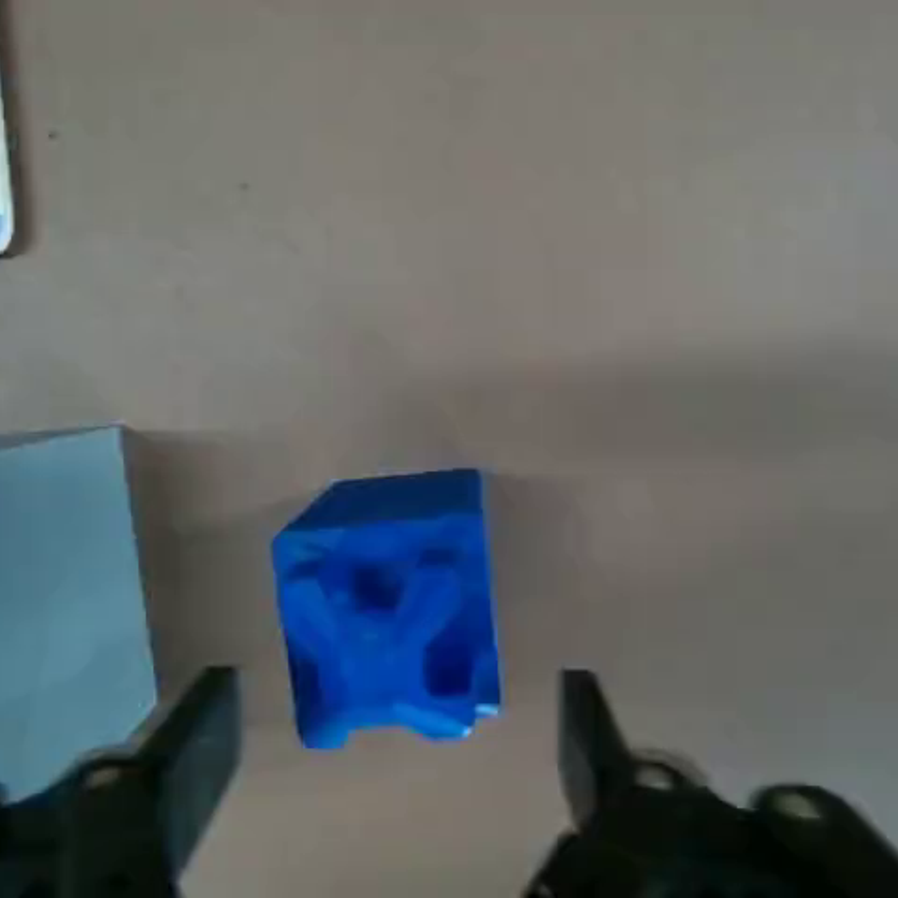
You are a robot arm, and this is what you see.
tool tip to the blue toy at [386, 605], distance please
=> 0.024 meters
